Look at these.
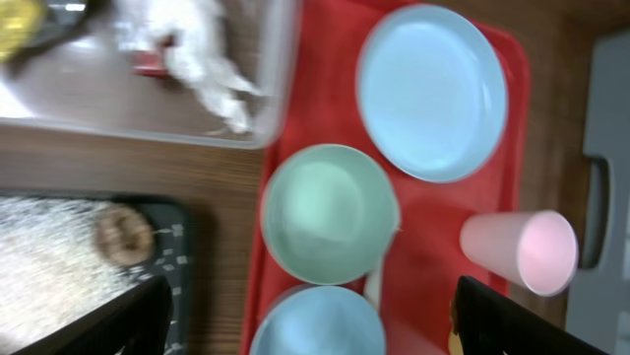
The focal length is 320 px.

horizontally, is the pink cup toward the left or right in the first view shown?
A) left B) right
B) right
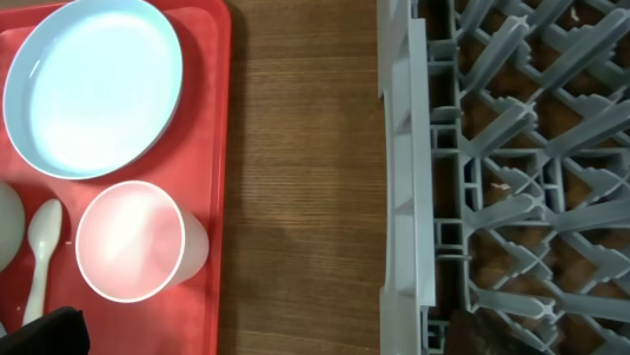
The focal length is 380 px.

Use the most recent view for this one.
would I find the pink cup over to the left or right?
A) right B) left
B) left
